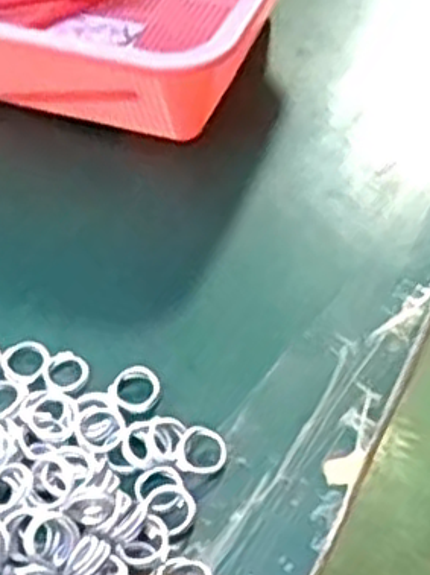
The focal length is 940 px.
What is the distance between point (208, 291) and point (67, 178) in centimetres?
10.8

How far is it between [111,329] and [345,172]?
16.6 centimetres

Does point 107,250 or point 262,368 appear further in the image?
point 107,250

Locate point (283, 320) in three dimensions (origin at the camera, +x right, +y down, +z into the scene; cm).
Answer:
(3.3, 1.6, 45.3)

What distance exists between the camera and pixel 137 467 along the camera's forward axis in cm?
39.7

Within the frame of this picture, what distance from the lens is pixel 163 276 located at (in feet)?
1.56

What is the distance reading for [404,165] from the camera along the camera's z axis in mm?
534

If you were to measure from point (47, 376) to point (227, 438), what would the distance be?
0.295 feet

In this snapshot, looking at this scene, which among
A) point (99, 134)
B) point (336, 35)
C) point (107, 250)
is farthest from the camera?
point (336, 35)

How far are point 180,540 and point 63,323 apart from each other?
0.432 feet

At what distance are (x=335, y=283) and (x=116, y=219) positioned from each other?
120 mm

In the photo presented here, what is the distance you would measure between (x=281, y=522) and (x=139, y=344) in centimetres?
11.5

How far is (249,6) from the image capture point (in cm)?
46.7

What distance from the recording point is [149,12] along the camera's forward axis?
626mm

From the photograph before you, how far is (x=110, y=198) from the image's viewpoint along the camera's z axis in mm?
508

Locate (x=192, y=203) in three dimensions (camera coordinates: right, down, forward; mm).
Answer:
(-12, -45, 520)

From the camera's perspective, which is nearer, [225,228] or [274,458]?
[274,458]

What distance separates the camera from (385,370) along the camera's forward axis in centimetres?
42.9

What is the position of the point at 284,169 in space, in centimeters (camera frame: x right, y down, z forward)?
(3.9, -6.4, 53.5)

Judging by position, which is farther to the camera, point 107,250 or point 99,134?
point 99,134

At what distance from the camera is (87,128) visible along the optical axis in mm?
540

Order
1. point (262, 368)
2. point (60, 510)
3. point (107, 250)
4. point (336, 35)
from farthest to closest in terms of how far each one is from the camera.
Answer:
point (336, 35) > point (107, 250) > point (262, 368) > point (60, 510)

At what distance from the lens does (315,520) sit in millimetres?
380
